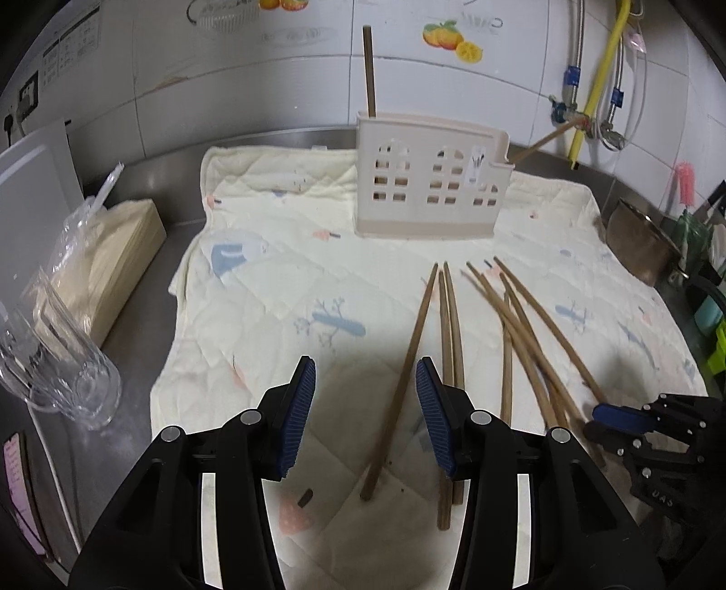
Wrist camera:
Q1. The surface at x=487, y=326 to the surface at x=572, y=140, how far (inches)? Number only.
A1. 19.1

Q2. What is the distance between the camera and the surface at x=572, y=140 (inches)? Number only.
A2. 15.3

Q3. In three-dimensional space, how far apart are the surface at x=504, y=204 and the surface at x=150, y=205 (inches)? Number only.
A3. 22.0

